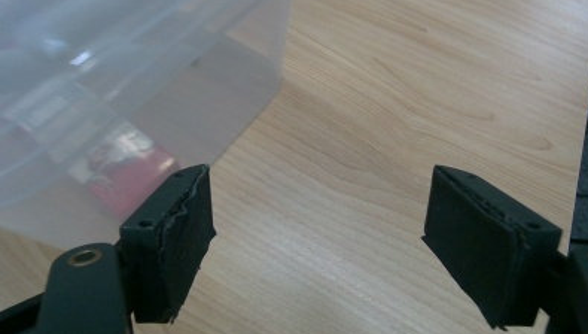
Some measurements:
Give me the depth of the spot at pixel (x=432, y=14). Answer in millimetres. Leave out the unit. 283
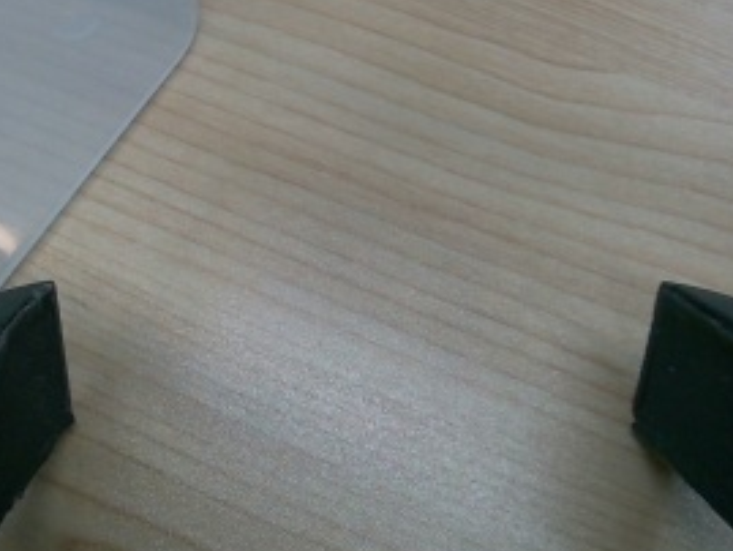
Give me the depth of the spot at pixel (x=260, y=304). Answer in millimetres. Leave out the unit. 107
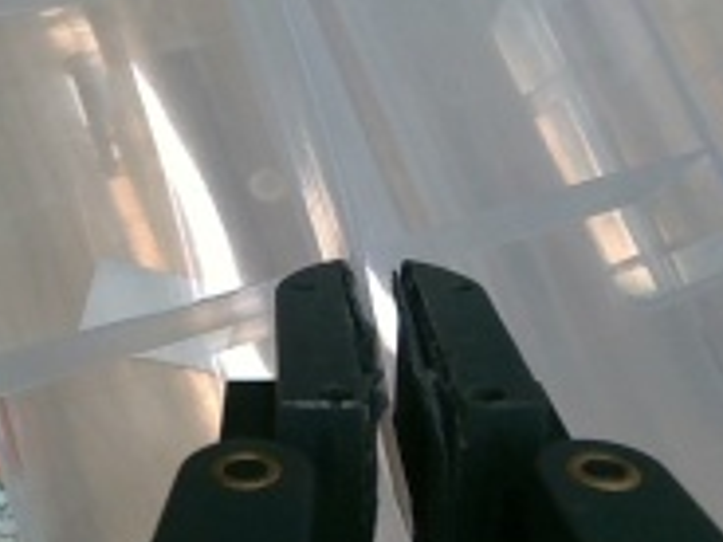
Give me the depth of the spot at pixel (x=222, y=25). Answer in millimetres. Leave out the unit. 341
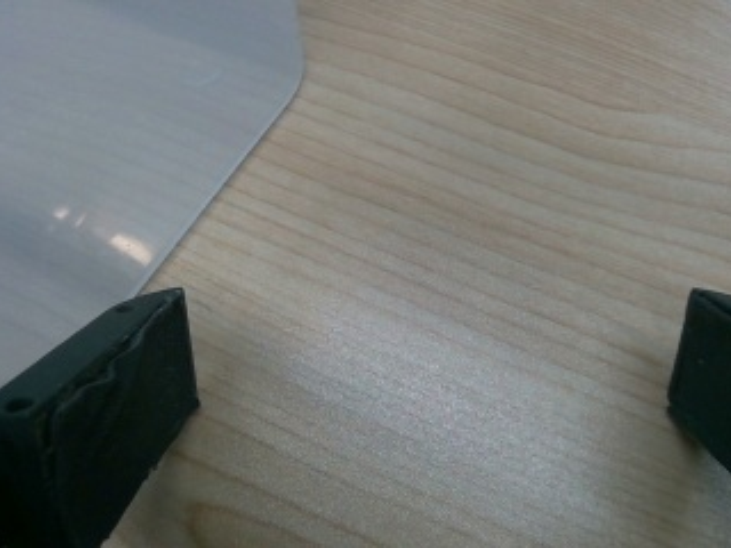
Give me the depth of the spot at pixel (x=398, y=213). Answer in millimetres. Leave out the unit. 118
